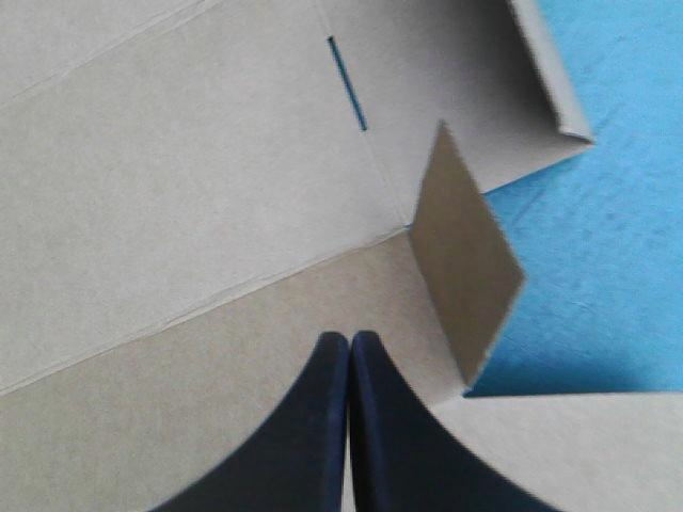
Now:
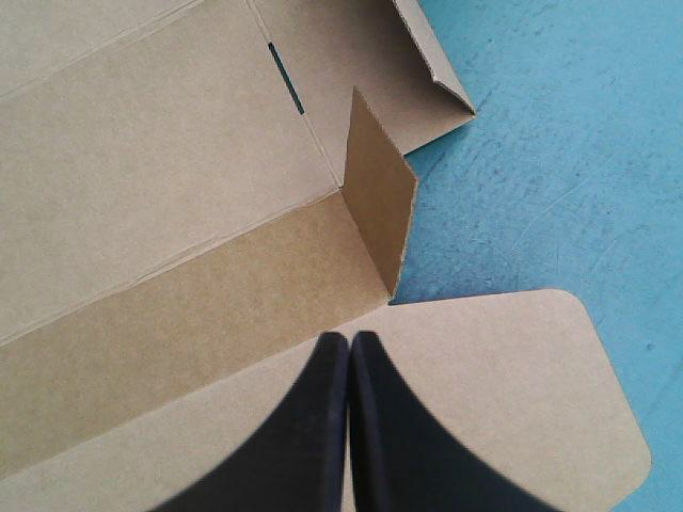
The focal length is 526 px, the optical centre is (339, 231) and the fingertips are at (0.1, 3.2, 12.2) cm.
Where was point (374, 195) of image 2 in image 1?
[456, 260]
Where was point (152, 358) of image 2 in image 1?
[178, 428]
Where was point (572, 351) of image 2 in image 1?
out of view
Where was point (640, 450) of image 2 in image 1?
out of view
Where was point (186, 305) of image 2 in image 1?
[218, 363]
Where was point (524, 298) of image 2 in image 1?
[640, 401]
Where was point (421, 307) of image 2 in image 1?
[504, 403]
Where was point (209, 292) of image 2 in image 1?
[245, 350]
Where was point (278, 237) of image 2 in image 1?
[327, 285]
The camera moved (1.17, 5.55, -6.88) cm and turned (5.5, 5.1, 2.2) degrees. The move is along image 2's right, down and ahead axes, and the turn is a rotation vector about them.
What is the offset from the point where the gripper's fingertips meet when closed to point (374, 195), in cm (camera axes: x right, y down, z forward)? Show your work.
Match in image 1: (456, 260)
Lens distortion: small
With the camera's turn undone = (456, 260) rotated by (-5.5, -5.1, -2.2) degrees = (411, 307)
Parallax in y = 307 - 195 = 112 px
Pixels from centre = 307 - 231 = 76 px
Depth = (focal length · move down - pixels from centre · move ahead) / parallax = (526 · 5.55 - 76 · (-6.88)) / 112 = (2919.3 - (-522.88)) / 112 = 3442.18 / 112 = 30.7 cm
Right of the camera = (x - centre x) · depth / focal length = (374 - 339) · 30.7 / 526 = 2.0 cm
Down from the camera = (y - centre y) · depth / focal length = (195 - 231) · 30.7 / 526 = -2.1 cm
Offset = (right, down, depth) - fingertips = (2.0, -2.1, 30.7) - (0.1, 3.2, 12.2) = (1.9, -5.3, 18.5) cm
Between the fingers? no
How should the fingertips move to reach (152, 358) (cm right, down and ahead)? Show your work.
Match in image 1: (178, 428)
Lens distortion: small
With the camera's turn undone = (178, 428) rotated by (-5.5, -5.1, -2.2) degrees = (126, 503)
Parallax in y = 503 - 358 = 145 px
Pixels from centre = 503 - 231 = 272 px
Depth = (focal length · move down - pixels from centre · move ahead) / parallax = (526 · 5.55 - 272 · (-6.88)) / 145 = (2919.3 - (-1871.36)) / 145 = 4790.66 / 145 = 33.0 cm
Right of the camera = (x - centre x) · depth / focal length = (152 - 339) · 33.0 / 526 = -11.7 cm
Down from the camera = (y - centre y) · depth / focal length = (358 - 231) · 33.0 / 526 = 8.0 cm
Offset = (right, down, depth) - fingertips = (-11.7, 8.0, 33.0) - (0.1, 3.2, 12.2) = (-11.8, 4.8, 20.8) cm
Between the fingers? no
